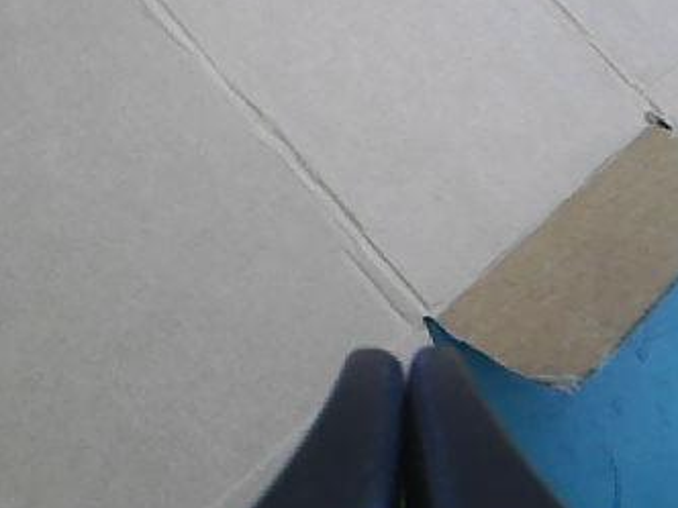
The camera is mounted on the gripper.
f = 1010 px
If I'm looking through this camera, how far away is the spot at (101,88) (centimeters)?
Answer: 33.5
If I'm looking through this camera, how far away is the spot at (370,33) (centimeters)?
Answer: 32.8
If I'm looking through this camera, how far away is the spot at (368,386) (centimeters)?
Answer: 10.8
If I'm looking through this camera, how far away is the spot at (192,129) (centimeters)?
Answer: 33.1
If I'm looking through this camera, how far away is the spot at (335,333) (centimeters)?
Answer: 32.3
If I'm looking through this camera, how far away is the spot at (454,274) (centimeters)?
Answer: 32.1
